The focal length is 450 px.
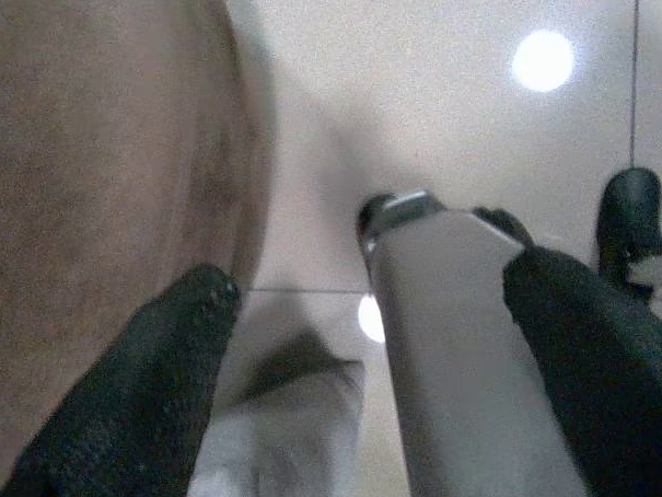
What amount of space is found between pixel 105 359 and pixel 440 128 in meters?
0.574

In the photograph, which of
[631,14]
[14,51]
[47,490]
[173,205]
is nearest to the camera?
[47,490]

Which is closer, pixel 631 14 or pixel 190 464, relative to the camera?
pixel 190 464

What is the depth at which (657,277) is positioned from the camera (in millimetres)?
543

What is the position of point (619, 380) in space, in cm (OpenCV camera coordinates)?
(4.4, 2.0, 6.7)

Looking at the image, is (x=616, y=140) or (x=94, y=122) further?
(x=616, y=140)

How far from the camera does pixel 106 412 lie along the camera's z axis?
0.062 metres

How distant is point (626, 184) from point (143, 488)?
0.646m

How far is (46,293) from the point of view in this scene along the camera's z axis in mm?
226

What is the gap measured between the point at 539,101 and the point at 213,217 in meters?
0.468

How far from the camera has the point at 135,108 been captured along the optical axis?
240mm

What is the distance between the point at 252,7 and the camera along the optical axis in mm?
602

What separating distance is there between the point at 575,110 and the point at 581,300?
0.589 meters

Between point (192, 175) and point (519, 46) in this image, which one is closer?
point (192, 175)

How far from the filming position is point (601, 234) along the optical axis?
0.570 meters

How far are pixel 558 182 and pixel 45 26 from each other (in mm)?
558

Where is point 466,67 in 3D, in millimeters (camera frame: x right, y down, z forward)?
(176, -235, 581)

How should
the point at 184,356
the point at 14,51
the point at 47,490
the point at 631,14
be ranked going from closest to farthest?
the point at 47,490, the point at 184,356, the point at 14,51, the point at 631,14

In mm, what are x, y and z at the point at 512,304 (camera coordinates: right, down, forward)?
(42, 13, 104)

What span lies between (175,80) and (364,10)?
415 millimetres

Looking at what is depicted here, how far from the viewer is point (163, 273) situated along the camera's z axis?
0.871ft

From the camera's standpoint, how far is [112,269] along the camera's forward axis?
240 mm

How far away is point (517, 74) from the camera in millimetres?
575
